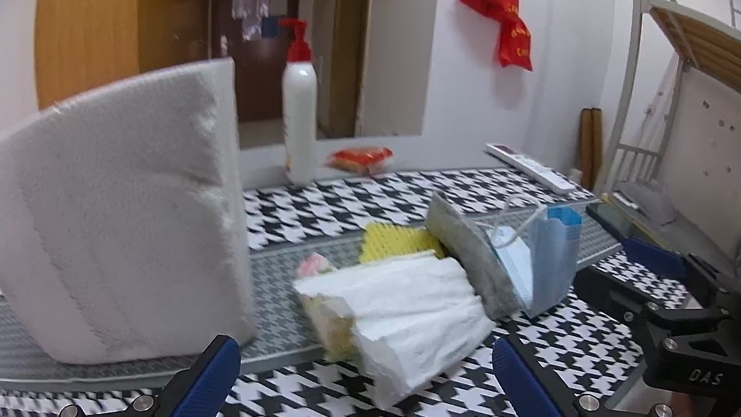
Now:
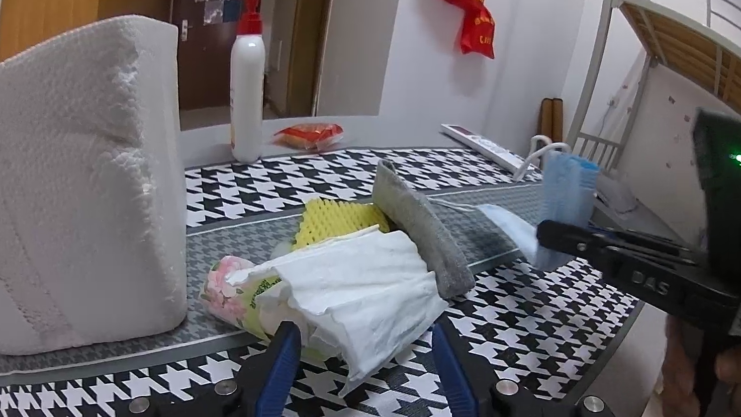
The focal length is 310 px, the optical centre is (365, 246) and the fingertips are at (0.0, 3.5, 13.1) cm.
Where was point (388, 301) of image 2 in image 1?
[433, 328]
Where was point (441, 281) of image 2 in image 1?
[489, 304]
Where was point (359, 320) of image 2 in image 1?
[406, 345]
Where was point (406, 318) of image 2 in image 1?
[452, 340]
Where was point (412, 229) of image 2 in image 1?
[464, 254]
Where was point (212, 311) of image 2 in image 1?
[280, 329]
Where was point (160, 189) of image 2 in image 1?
[235, 221]
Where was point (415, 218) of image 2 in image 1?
[467, 244]
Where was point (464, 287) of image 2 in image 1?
[510, 309]
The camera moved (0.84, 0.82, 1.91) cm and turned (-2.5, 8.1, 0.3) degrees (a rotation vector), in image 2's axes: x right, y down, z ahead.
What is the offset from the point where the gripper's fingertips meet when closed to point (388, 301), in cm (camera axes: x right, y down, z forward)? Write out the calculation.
In image 1: (433, 328)
Lens distortion: too large to triangulate
Depth ≈ 13.3 cm
Right of the camera = (x − centre x) × depth ÷ focal length = (388 − 365) × 13.3 ÷ 310 = 1.0 cm
Down from the camera = (y − centre y) × depth ÷ focal length = (301 − 246) × 13.3 ÷ 310 = 2.4 cm
Offset = (right, down, depth) − fingertips = (1.0, 2.4, 13.3) − (0.0, 3.5, 13.1) = (1.0, -1.1, 0.2) cm
Would closing now pinch that exact spot? maybe
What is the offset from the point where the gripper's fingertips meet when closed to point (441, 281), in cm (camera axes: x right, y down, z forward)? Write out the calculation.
In image 1: (489, 304)
Lens distortion: small
Without the rotation = (489, 304) rotated by (2.5, -8.1, -0.3) degrees = (440, 287)
Disparity in y = 287 − 281 = 6 px, too small to triangulate
Depth ≈ 19.4 cm
Right of the camera = (x − centre x) × depth ÷ focal length = (441 − 365) × 19.4 ÷ 310 = 4.8 cm
Down from the camera = (y − centre y) × depth ÷ focal length = (281 − 246) × 19.4 ÷ 310 = 2.2 cm
Offset = (right, down, depth) − fingertips = (4.8, 2.2, 19.4) − (0.0, 3.5, 13.1) = (4.8, -1.3, 6.3) cm
Would closing now pinch that exact spot? no
